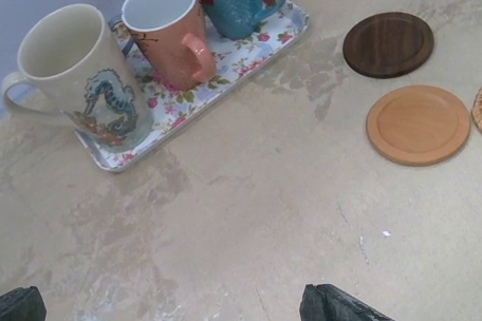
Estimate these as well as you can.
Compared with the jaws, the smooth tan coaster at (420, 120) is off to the right.
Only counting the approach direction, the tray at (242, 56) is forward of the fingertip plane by 42.1cm.
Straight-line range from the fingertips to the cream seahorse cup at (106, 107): 34.4cm.
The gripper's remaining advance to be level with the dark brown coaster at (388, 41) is 38.0cm.
